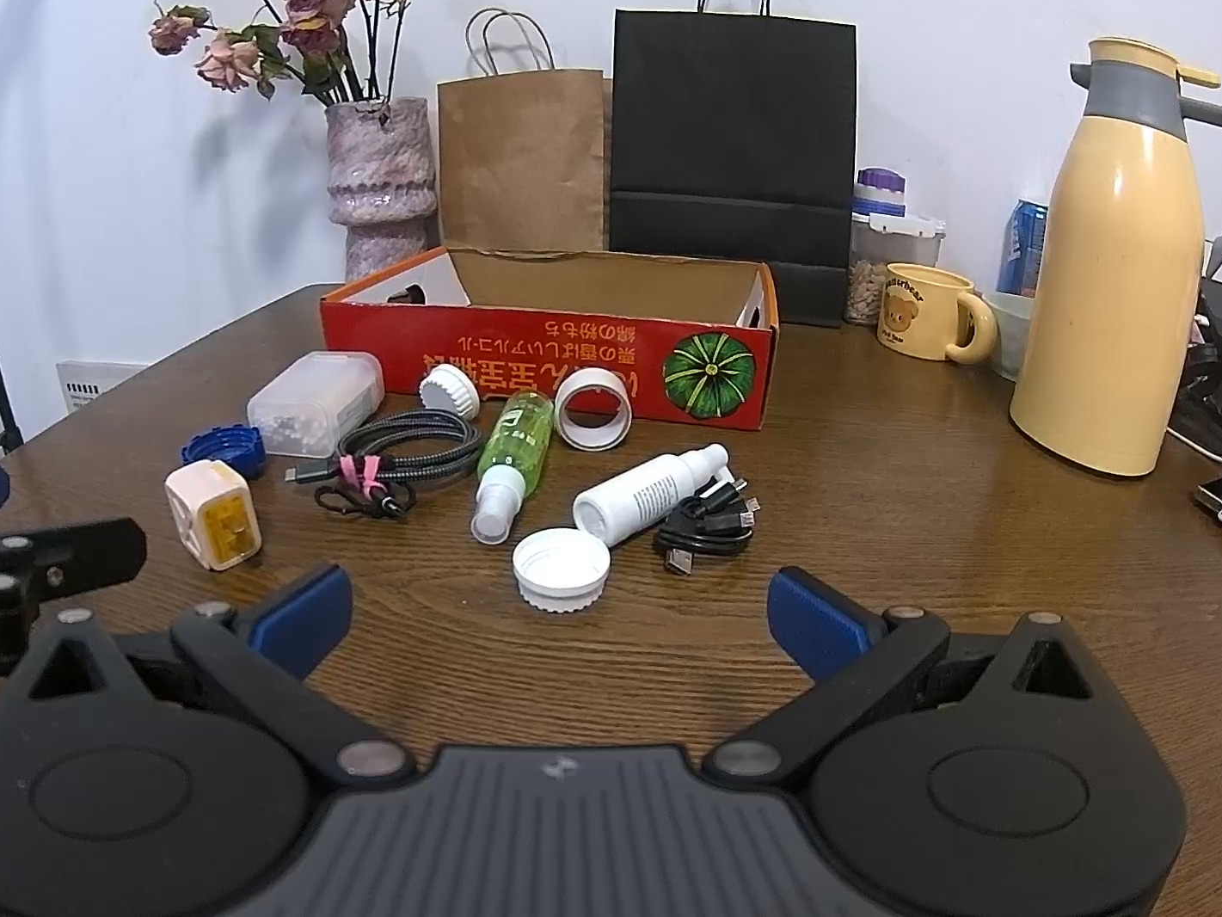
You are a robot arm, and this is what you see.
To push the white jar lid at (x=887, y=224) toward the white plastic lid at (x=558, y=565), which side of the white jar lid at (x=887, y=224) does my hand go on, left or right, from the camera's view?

right

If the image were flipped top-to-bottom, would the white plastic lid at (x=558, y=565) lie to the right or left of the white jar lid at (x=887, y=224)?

left

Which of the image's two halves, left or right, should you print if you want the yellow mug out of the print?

left

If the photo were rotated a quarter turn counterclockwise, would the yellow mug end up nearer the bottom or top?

top

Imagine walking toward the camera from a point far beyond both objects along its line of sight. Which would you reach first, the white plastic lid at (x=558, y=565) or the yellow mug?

the yellow mug

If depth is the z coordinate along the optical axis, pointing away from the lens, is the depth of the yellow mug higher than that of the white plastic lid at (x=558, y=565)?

yes

